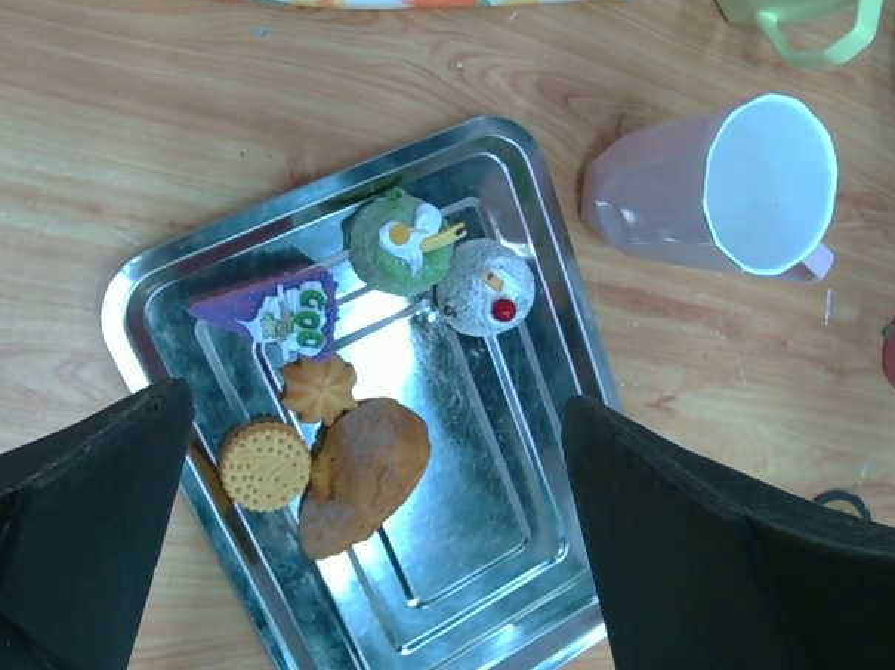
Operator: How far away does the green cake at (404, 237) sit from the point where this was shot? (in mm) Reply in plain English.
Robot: Measured from the camera, the green cake at (404, 237) is 322 millimeters away.
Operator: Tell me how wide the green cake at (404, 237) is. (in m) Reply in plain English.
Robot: Width-wise, the green cake at (404, 237) comes in at 0.055 meters.
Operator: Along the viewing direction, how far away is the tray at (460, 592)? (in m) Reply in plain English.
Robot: The distance from the camera to the tray at (460, 592) is 0.402 meters.
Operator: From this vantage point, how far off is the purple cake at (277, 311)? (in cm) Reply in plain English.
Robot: From the lens, the purple cake at (277, 311) is about 30.6 centimeters away.
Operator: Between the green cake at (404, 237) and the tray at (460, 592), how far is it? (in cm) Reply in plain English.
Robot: The tray at (460, 592) and the green cake at (404, 237) are 23.1 centimeters apart.
